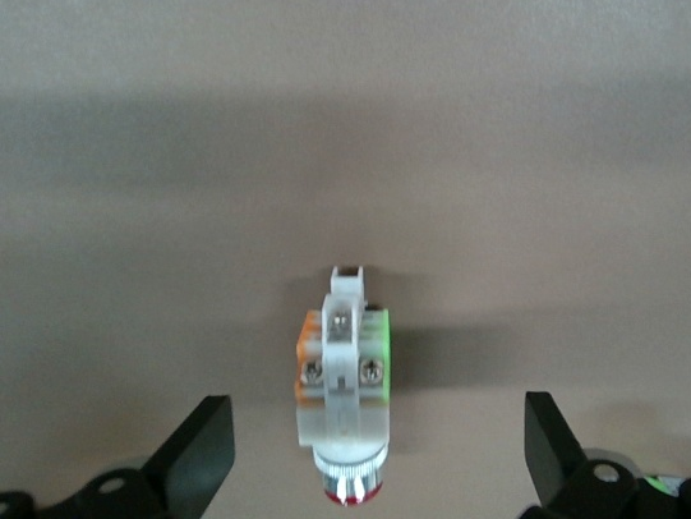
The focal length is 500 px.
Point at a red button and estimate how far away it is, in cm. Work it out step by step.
Pixel: (342, 399)
Endpoints: (295, 386), (390, 386)
Size in pixels = 390 - 295 = 95 px
Real size ≈ 3.0 cm
Distance = focal length · real size / size in pixels = 500 · 3.0 / 95 = 15.8 cm
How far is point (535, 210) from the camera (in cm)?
17.5
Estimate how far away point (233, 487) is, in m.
0.209
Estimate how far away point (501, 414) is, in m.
0.203
